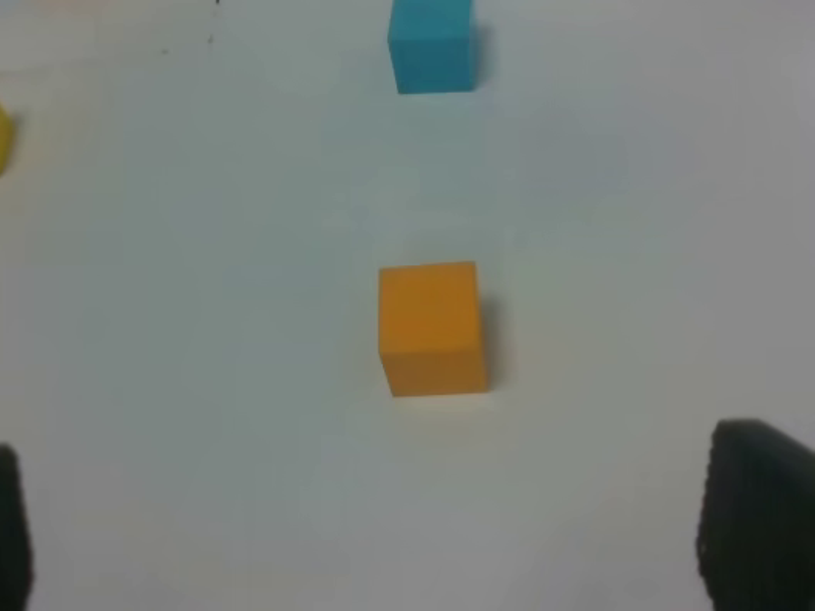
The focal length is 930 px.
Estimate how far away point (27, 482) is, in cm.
39.3
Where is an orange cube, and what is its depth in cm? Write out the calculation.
Location: (432, 340)
Endpoints: (425, 266), (435, 394)
Span in the image = √((435 - 425)² + (394 - 266)²) = 128 px
Actual span ≈ 5.2 cm
Distance = focal length × actual span / span in the image = 930 × 5.2 / 128 = 37.8 cm
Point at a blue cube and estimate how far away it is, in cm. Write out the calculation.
Location: (432, 23)
Endpoints: (389, 39), (474, 36)
Span in the image = √((474 - 389)² + (39 - 36)²) = 85 px
Actual span ≈ 4.1 cm
Distance = focal length × actual span / span in the image = 930 × 4.1 / 85 = 44.9 cm
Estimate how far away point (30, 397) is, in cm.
41.9
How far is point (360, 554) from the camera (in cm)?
34.8
